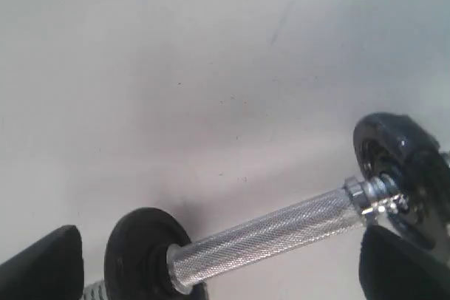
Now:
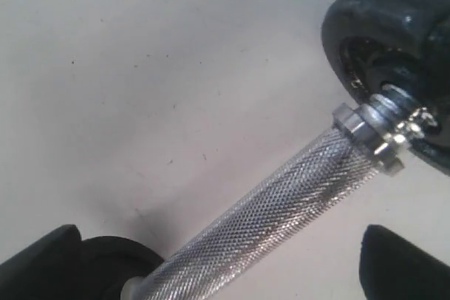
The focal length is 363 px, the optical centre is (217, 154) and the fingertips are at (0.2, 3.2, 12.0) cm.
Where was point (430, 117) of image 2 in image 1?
[404, 201]
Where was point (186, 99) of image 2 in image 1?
[246, 136]
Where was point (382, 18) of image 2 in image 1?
[390, 136]
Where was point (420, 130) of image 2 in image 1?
[395, 208]
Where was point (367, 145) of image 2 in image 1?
[360, 206]
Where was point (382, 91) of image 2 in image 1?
[380, 177]
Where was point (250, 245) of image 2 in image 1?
[265, 243]
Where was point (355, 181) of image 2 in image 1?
[345, 226]
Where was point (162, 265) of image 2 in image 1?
[201, 241]
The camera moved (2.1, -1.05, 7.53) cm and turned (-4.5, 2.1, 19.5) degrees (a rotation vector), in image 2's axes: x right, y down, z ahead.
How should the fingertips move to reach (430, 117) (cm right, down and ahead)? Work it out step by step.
Same point in image 1: (404, 201)
Lens distortion: small
Without the rotation = (404, 201) rotated by (4.5, -2.1, -19.5) degrees = (388, 111)
Parallax in x = 388 − 430 = -42 px
Pixels from centre = 388 − 217 = 171 px
Depth = (focal length × move right − pixels from centre × move ahead) ÷ parallax = (363 × 2.1 − 171 × 7.53) ÷ (-42) = (762.3 − 1287.63) ÷ (-42) = -525.33 ÷ (-42) = 12.5 cm
Right of the camera = (x − centre x) × depth ÷ focal length = (430 − 217) × 12.5 ÷ 363 = 7.3 cm
Down from the camera = (y − centre y) × depth ÷ focal length = (117 − 154) × 12.5 ÷ 363 = -1.3 cm
Offset = (right, down, depth) − fingertips = (7.3, -1.3, 12.5) − (0.2, 3.2, 12.0) = (7.1, -4.5, 0.5) cm
Between the fingers? no
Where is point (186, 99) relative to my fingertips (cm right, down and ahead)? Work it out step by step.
Same point in image 1: (246, 136)
Lens distortion: small
Without the rotation = (246, 136) rotated by (4.5, -2.1, -19.5) degrees = (221, 101)
Parallax in x = 221 − 186 = 35 px
Pixels from centre = 221 − 217 = 4 px
Depth = (focal length × move right − pixels from centre × move ahead) ÷ parallax = (363 × 2.1 − 4 × 7.53) ÷ 35 = (762.3 − 30.12) ÷ 35 = 732.18 ÷ 35 = 20.9 cm
Right of the camera = (x − centre x) × depth ÷ focal length = (186 − 217) × 20.9 ÷ 363 = -1.8 cm
Down from the camera = (y − centre y) × depth ÷ focal length = (99 − 154) × 20.9 ÷ 363 = -3.2 cm
Offset = (right, down, depth) − fingertips = (-1.8, -3.2, 20.9) − (0.2, 3.2, 12.0) = (-2.0, -6.4, 8.9) cm
Between the fingers? no
